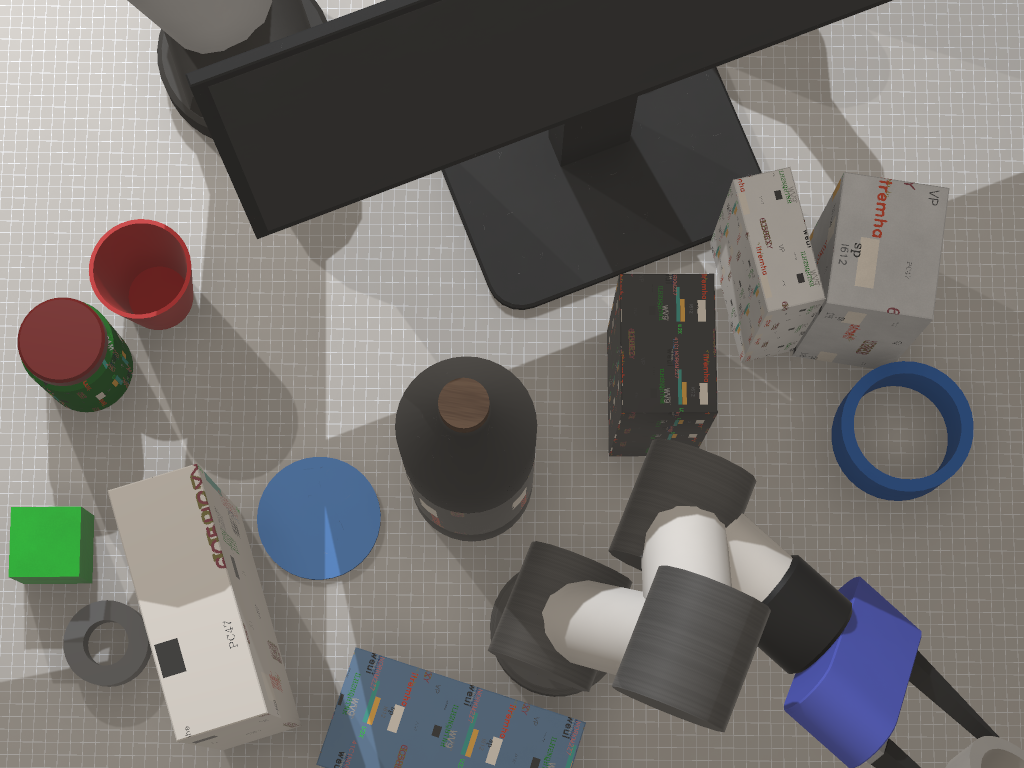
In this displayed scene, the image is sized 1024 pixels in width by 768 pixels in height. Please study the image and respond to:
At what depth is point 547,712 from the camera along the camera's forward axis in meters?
1.49

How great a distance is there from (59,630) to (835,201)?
0.62 m

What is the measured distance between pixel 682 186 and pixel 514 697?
0.39 metres

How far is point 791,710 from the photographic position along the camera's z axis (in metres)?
1.34

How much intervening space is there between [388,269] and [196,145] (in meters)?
0.17

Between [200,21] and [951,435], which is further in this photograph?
[951,435]

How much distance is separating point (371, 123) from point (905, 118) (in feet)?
1.61

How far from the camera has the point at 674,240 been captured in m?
1.59

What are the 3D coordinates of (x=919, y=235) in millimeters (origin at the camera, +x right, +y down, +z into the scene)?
(268, -98, 1420)

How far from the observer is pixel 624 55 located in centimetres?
136.7

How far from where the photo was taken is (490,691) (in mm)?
1497

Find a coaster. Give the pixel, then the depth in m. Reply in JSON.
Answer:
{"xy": [318, 518], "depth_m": 1.553}

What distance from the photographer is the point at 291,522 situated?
5.093 ft

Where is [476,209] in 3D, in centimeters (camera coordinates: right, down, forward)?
(-2.6, -12.9, 159.1)

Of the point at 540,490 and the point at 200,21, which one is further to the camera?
the point at 540,490

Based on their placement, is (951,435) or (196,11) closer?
(196,11)

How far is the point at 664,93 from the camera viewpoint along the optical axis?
1.61m

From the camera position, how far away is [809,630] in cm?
136.1
